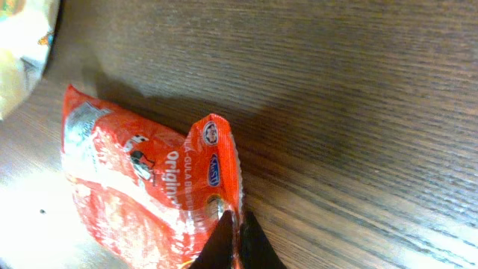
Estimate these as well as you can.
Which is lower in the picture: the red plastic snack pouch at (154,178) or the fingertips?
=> the fingertips
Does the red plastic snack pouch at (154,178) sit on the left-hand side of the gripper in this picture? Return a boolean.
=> true
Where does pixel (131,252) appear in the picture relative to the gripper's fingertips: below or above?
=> below
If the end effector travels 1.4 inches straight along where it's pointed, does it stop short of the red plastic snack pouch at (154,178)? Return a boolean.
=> false
